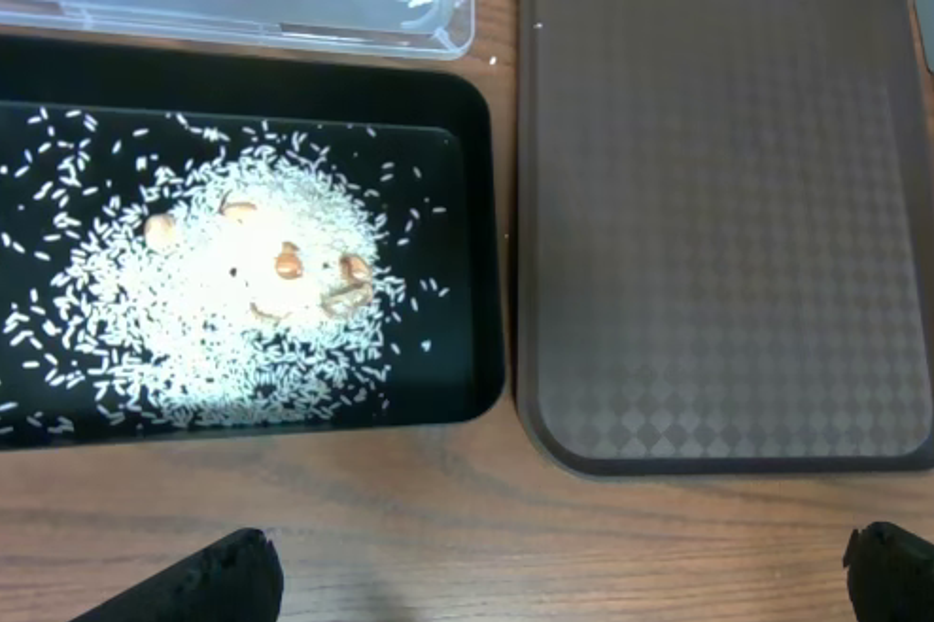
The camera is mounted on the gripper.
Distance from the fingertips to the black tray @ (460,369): 24.4 cm.
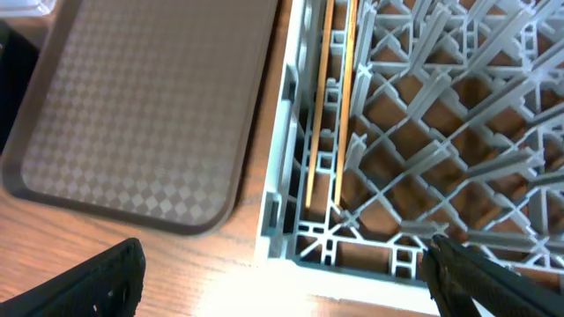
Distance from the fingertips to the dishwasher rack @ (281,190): 11.0 cm.
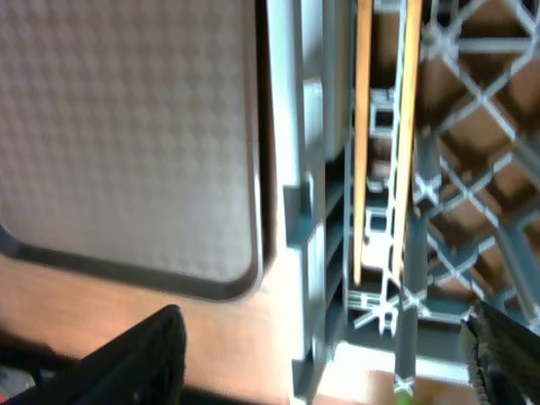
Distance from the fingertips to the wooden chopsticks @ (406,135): 14.2 cm.
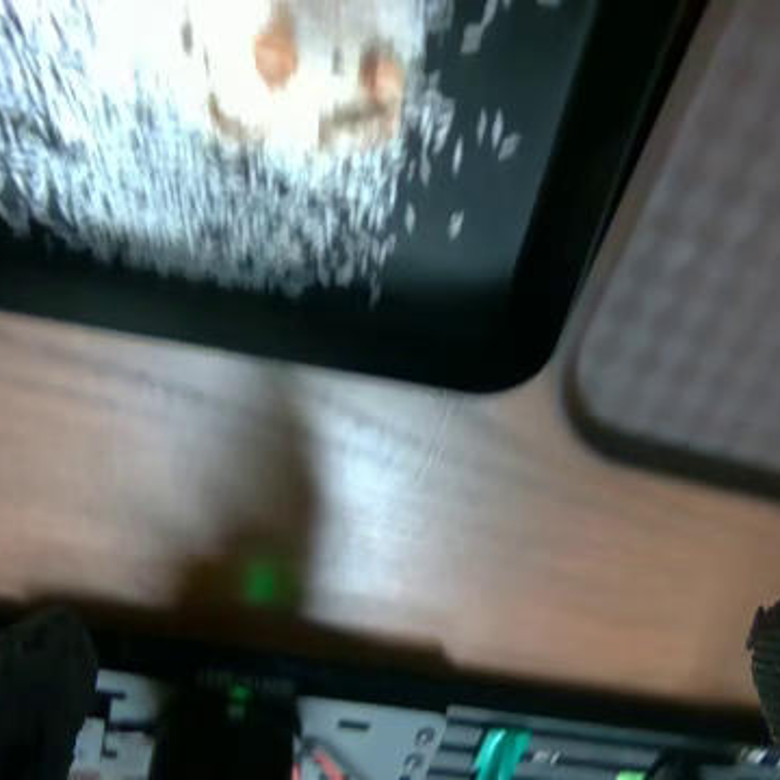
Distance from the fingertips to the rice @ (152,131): 19.2 cm.
